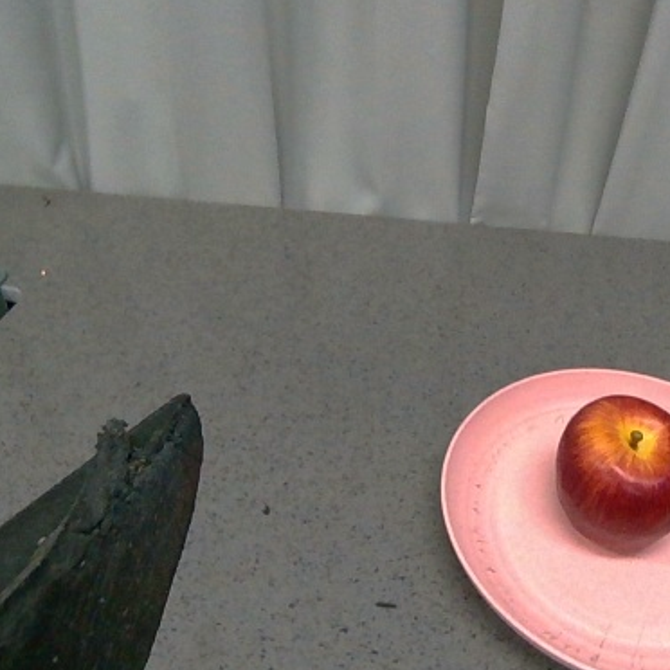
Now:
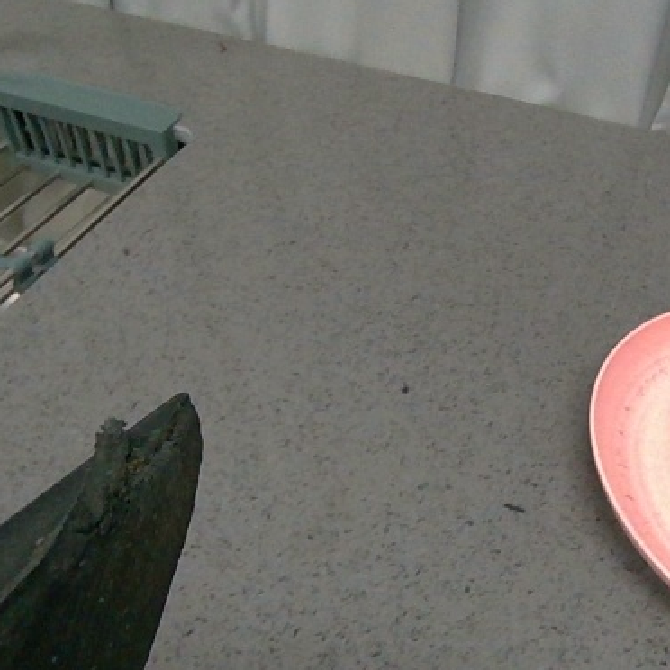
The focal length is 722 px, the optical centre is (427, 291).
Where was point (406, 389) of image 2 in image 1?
[267, 510]
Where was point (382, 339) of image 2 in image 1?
[238, 465]
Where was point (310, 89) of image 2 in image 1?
[141, 230]
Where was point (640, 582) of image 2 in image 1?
[512, 650]
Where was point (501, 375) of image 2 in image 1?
[358, 478]
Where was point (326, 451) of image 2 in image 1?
[193, 589]
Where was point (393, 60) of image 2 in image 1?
[221, 191]
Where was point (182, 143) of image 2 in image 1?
[12, 302]
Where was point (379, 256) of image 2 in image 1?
[226, 384]
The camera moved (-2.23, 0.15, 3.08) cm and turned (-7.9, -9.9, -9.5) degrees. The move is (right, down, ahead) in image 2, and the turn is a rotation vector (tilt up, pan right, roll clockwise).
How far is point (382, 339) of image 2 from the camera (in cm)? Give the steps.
Match in image 1: (238, 465)
Lens distortion: small
With the camera's turn undone = (238, 465) rotated by (7.9, 9.9, 9.5) degrees = (352, 337)
Shift in x = 352 − 382 = -30 px
Pixels from centre = 352 − 427 = -75 px
Depth = (focal length × move right − pixels from centre × move ahead) ÷ shift = (722 × (-2.23) − (-75) × 3.08) ÷ (-30) = (-1610.06 − (-231)) ÷ (-30) = -1379.06 ÷ (-30) = 46.0 cm
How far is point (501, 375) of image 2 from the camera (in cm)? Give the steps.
Match in image 1: (358, 478)
Lens distortion: small
With the camera's turn undone = (358, 478) rotated by (7.9, 9.9, 9.5) degrees = (462, 371)
Shift in x = 462 − 501 = -39 px
Pixels from centre = 462 − 427 = 35 px
Depth = (focal length × move right − pixels from centre × move ahead) ÷ shift = (722 × (-2.23) − 35 × 3.08) ÷ (-39) = (-1610.06 − 107.8) ÷ (-39) = -1717.86 ÷ (-39) = 44.0 cm
